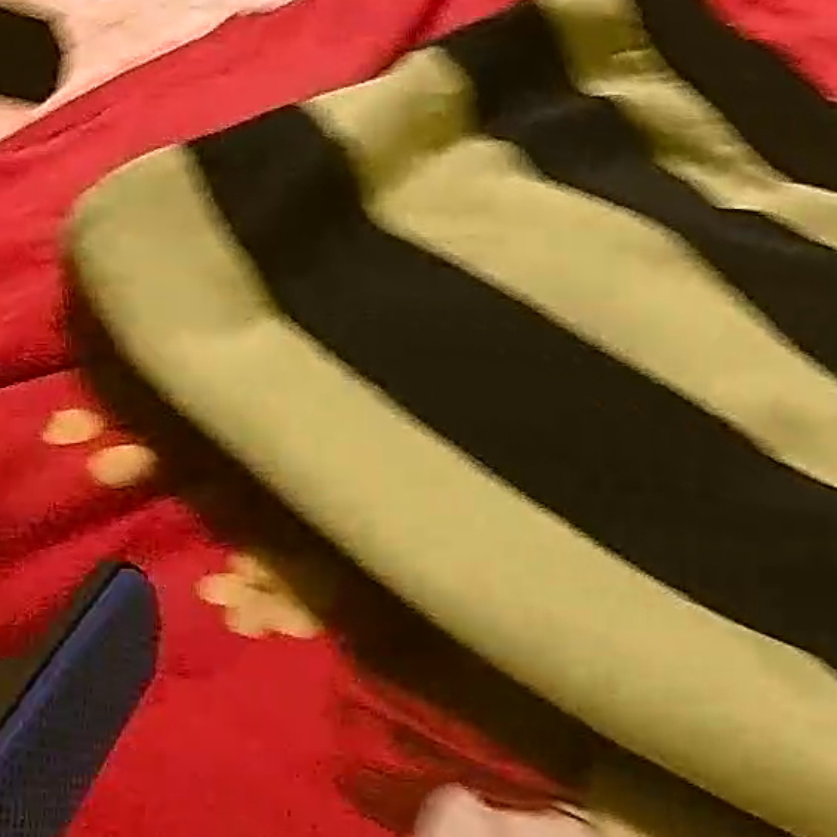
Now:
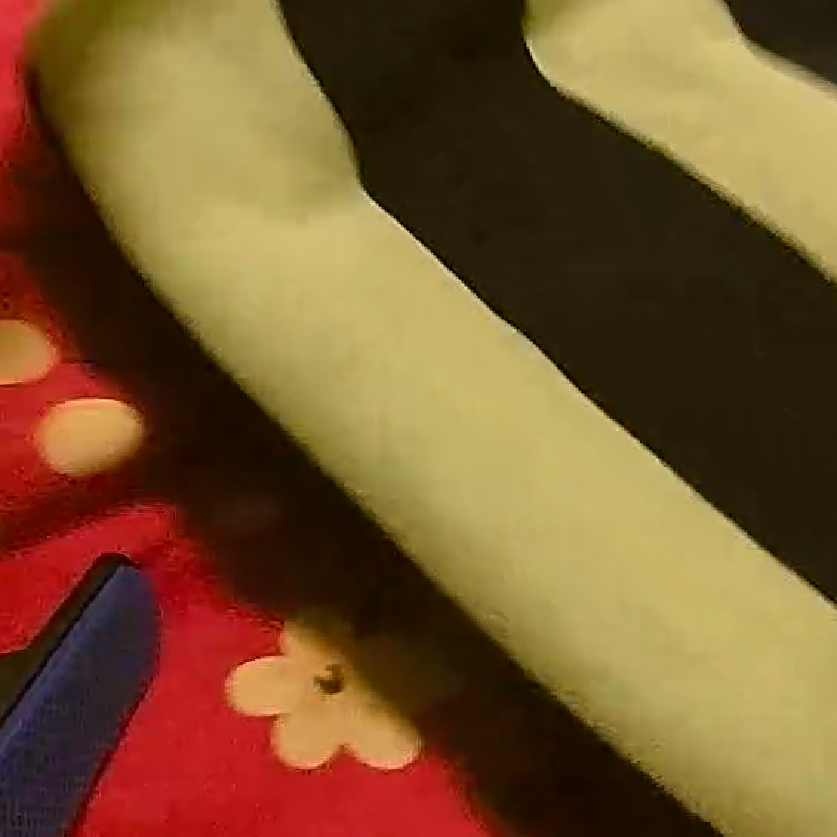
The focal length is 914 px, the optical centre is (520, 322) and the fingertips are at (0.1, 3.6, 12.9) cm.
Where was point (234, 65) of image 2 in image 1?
[187, 242]
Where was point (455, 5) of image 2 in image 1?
[320, 186]
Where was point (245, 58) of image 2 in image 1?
[193, 236]
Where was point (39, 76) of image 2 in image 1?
[71, 260]
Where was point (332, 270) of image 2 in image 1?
[260, 363]
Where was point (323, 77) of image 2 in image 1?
[247, 242]
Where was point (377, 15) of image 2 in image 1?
[273, 198]
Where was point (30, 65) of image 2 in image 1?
[65, 253]
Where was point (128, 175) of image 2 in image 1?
[126, 317]
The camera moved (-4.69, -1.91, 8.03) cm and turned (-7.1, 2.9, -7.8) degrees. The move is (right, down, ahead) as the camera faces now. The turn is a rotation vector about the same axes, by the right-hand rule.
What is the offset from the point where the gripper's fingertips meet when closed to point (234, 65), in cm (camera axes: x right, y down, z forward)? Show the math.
In image 1: (187, 242)
Lens distortion: too large to triangulate
Depth ≈ 12.8 cm
Right of the camera ≈ -4.3 cm
Down from the camera ≈ -3.8 cm
From the fingertips = (right, down, depth) − fingertips = (-4.3, -3.8, 12.8) − (0.1, 3.6, 12.9) = (-4.4, -7.4, -0.1) cm
Would closing now pinch that exact spot? no
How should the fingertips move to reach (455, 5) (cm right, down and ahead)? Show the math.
In image 1: (320, 186)
Lens distortion: small
Corrected for the turn = (320, 186) rotated by (7.1, -2.9, 7.8) degrees = (294, 35)
Parallax in x = 294 − 455 = -161 px
Pixels from centre = 294 − 520 = -226 px
Depth = (focal length × move right − pixels from centre × move ahead) / parallax = (914 × (-4.69) − (-226) × 8.03) / (-161) = (-4286.66 − (-1814.78)) / (-161) = -2471.88 / (-161) = 15.4 cm
Right of the camera ≈ -1.1 cm
Down from the camera ≈ -5.6 cm
From the fingertips = (right, down, depth) − fingertips = (-1.1, -5.6, 15.4) − (0.1, 3.6, 12.9) = (-1.2, -9.2, 2.5) cm
Would closing now pinch that exact spot? no
